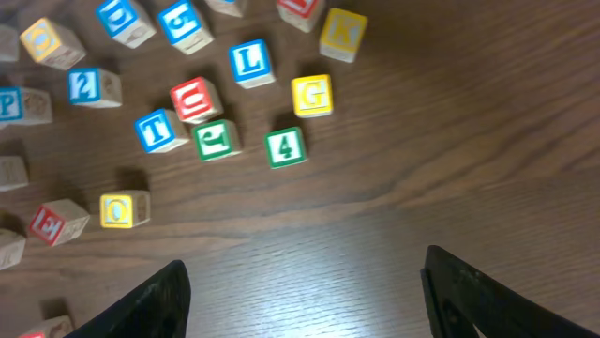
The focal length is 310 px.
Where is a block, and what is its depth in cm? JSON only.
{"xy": [344, 28], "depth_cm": 24.5}
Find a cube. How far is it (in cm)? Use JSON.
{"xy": [61, 219], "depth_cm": 27.8}
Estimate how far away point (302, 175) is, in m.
0.29
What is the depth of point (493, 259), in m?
0.27
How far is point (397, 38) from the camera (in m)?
0.27
